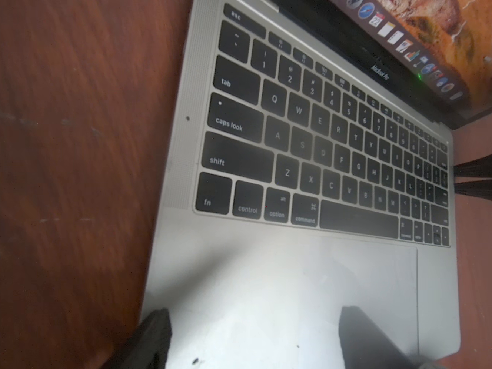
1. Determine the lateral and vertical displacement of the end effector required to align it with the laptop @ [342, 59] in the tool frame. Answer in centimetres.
6.3 centimetres to the right and 7.6 centimetres up
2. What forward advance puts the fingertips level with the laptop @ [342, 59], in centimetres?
Roughly 13.8 centimetres
